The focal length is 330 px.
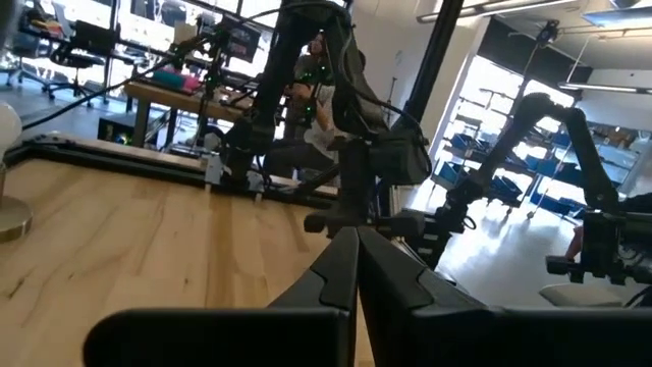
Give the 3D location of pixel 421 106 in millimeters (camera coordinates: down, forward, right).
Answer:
(-185, 761, 215)

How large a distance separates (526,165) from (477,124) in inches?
45.01

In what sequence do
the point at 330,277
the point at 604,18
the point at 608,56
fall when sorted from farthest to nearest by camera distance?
the point at 608,56 > the point at 604,18 > the point at 330,277

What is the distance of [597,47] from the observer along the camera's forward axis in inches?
166.87

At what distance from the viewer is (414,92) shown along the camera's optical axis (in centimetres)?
75.6

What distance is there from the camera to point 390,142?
45.6 cm

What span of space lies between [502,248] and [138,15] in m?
4.74

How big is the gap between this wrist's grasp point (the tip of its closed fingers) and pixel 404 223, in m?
0.39

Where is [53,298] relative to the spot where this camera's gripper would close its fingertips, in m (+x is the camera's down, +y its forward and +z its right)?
(0.091, 0.213, -0.282)

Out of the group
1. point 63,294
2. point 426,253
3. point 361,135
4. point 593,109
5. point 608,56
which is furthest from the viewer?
point 593,109

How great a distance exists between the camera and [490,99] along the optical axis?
4.70 m

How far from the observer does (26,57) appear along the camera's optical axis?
3.42 m

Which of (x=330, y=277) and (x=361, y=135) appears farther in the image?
(x=361, y=135)

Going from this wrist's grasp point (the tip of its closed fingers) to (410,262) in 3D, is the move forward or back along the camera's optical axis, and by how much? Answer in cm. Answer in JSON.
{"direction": "back", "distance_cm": 3.2}

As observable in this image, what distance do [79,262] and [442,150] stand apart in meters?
4.85

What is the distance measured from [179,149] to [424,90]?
230.0 centimetres

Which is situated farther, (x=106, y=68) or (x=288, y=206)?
(x=106, y=68)

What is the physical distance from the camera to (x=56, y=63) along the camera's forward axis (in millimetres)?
3506

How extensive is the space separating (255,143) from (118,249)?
33.4cm

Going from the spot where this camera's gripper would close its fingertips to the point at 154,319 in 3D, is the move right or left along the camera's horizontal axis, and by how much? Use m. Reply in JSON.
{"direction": "left", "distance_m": 0.029}

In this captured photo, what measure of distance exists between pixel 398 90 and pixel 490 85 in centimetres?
147.1

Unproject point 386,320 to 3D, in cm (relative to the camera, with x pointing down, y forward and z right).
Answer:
(2.9, 7.3, 1.3)

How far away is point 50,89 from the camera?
386.3cm

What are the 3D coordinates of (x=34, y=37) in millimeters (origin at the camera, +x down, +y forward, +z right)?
(-1478, 3233, -2909)

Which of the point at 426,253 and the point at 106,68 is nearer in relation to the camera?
the point at 426,253

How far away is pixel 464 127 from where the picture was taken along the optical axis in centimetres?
471.3

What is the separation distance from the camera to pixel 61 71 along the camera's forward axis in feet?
11.93
